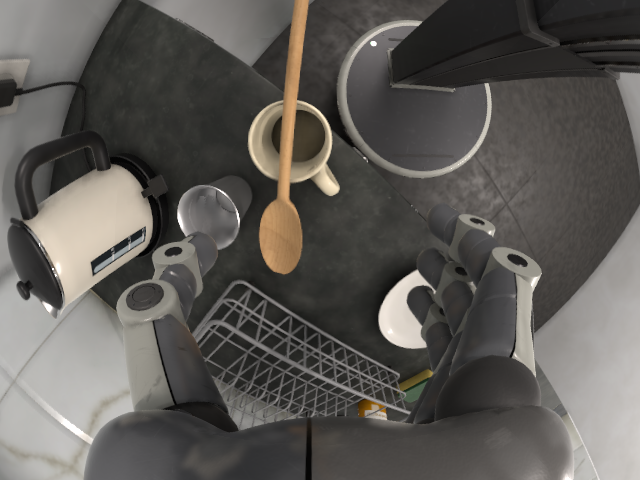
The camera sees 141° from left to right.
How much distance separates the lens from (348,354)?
49.2 centimetres

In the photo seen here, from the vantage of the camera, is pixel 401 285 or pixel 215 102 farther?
pixel 401 285

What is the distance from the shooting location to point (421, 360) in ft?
1.659

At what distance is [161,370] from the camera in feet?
0.200

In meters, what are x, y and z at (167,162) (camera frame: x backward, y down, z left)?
(-0.328, -0.114, 0.225)

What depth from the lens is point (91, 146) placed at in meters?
0.235

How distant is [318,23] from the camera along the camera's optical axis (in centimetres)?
84.1

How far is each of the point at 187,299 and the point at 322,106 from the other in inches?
42.75

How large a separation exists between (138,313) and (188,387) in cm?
4.1

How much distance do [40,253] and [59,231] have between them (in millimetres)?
35

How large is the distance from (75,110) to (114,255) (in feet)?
0.995

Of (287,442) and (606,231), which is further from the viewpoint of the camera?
(606,231)

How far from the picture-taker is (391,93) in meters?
0.756

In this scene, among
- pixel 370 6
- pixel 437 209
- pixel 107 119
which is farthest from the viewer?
pixel 370 6

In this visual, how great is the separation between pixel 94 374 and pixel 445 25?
0.953 metres

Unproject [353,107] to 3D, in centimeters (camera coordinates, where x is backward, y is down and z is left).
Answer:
(-78.3, -43.9, -11.1)

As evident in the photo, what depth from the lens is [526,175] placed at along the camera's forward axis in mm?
1094

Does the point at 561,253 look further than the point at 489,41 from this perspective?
Yes

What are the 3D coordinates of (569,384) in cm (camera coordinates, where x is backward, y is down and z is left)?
(-110.0, 110.0, -189.9)

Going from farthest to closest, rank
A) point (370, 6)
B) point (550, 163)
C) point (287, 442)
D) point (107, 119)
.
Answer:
1. point (550, 163)
2. point (370, 6)
3. point (107, 119)
4. point (287, 442)

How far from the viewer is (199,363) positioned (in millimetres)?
74

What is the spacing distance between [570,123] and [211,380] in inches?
74.70

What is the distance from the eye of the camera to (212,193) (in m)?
0.335
